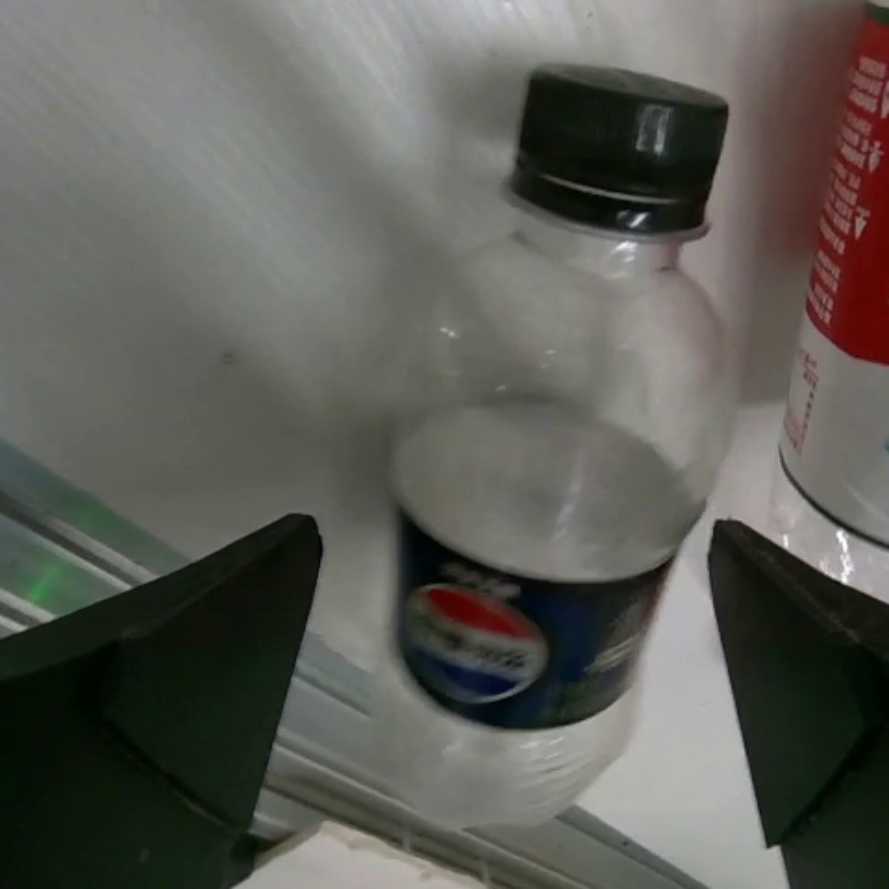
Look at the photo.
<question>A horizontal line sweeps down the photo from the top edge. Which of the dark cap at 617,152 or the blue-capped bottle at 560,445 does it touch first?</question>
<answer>the dark cap</answer>
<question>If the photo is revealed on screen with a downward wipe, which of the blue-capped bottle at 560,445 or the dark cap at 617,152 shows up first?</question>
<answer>the dark cap</answer>
